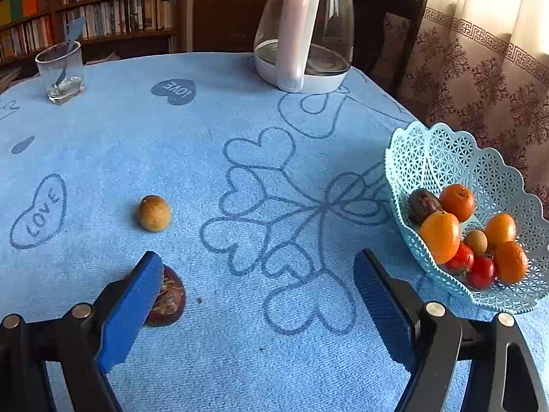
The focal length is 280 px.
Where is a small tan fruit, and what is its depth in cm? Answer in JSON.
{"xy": [154, 213], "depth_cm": 18.5}
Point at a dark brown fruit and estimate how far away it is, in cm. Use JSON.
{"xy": [169, 300], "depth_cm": 14.3}
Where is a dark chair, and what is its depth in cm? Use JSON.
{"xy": [387, 34], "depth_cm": 97.0}
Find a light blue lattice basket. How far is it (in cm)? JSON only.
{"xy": [445, 156], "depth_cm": 26.0}
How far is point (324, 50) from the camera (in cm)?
35.1
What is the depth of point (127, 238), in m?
0.19
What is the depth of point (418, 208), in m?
0.20
